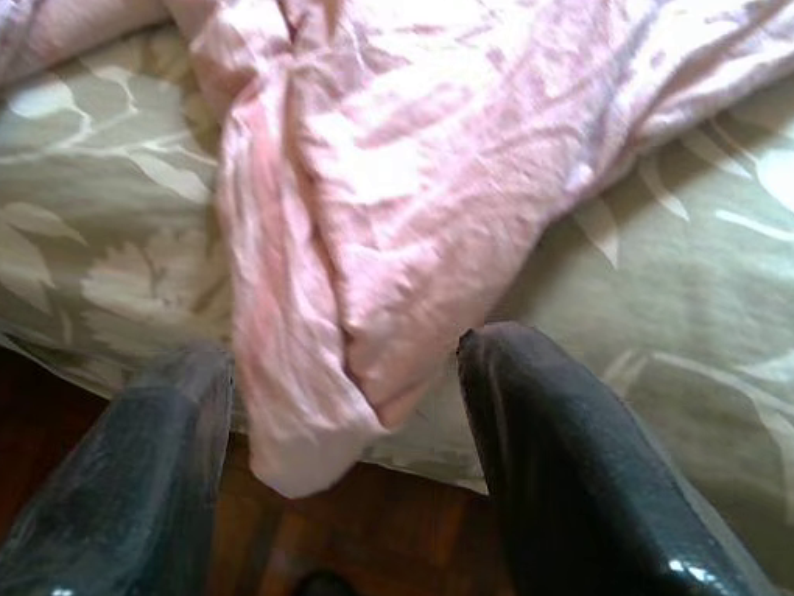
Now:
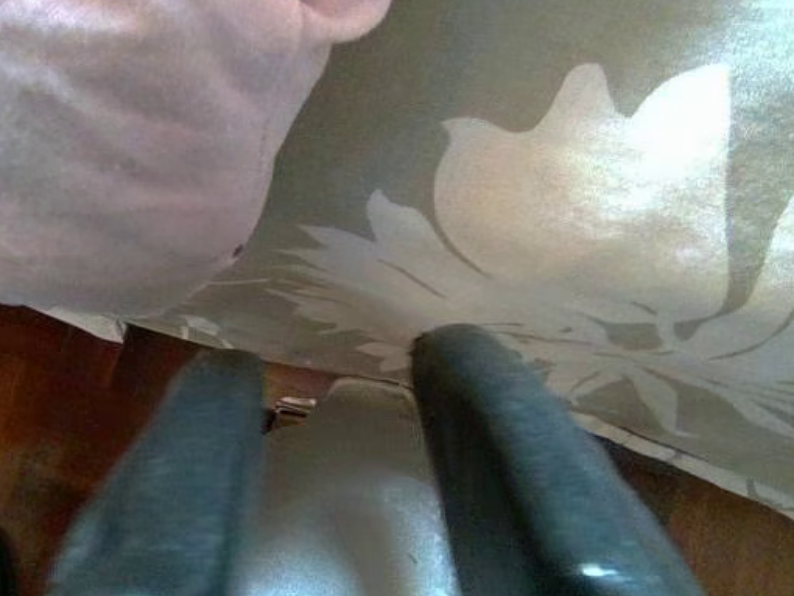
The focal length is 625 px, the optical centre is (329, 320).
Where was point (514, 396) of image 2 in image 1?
on the gripper
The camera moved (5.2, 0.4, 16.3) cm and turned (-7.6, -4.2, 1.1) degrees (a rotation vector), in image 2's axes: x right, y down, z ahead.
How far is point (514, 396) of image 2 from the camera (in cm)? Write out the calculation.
Same point in image 1: it moves with the camera, so can't triangulate
Depth by eye ≈ 7.2 cm
